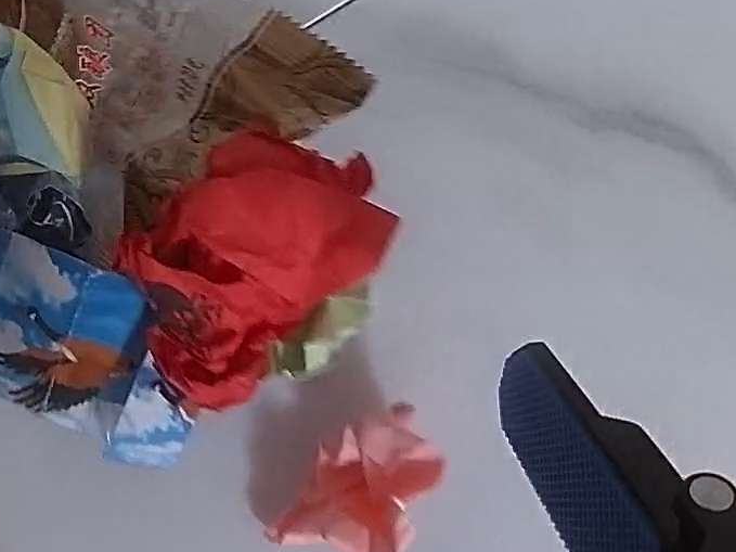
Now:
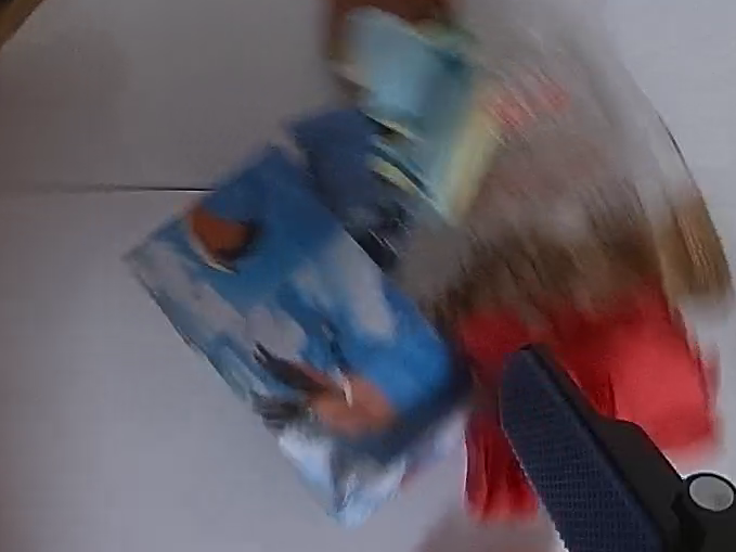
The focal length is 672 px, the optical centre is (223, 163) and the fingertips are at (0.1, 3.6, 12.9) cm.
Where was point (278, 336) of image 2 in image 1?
[4, 338]
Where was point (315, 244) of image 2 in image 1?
out of view
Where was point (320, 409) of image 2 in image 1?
[57, 378]
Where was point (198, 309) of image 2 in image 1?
out of view
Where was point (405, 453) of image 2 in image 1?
[140, 381]
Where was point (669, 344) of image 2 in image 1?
[287, 173]
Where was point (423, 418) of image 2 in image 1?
[137, 346]
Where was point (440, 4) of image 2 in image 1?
[30, 6]
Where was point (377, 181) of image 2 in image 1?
[10, 181]
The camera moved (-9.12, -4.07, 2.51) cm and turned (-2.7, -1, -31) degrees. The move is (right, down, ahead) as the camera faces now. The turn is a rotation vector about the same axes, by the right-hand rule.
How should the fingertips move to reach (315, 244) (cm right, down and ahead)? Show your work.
Match in image 1: out of view, so can't triangulate
Depth by eye ≈ 16.8 cm
Right of the camera = (x - centre x) * depth / focal length = (315 - 223) * 16.8 / 672 = 2.3 cm
Down from the camera = (y - centre y) * depth / focal length = (244 - 163) * 16.8 / 672 = 2.0 cm
From the fingertips = (right, down, depth) - fingertips = (2.3, 2.0, 16.8) - (0.1, 3.6, 12.9) = (2.2, -1.6, 3.9) cm
If I closed now, would that point be between the fingertips? no
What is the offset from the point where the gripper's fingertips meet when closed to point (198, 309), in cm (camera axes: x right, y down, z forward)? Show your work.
Match in image 1: out of view, so can't triangulate
Depth by eye ≈ 16.9 cm
Right of the camera = (x - centre x) * depth / focal length = (198 - 223) * 16.9 / 672 = -0.6 cm
Down from the camera = (y - centre y) * depth / focal length = (309 - 163) * 16.9 / 672 = 3.7 cm
From the fingertips = (right, down, depth) - fingertips = (-0.6, 3.7, 16.9) - (0.1, 3.6, 12.9) = (-0.7, 0.1, 4.0) cm
If I closed now, would that point be between the fingertips? no
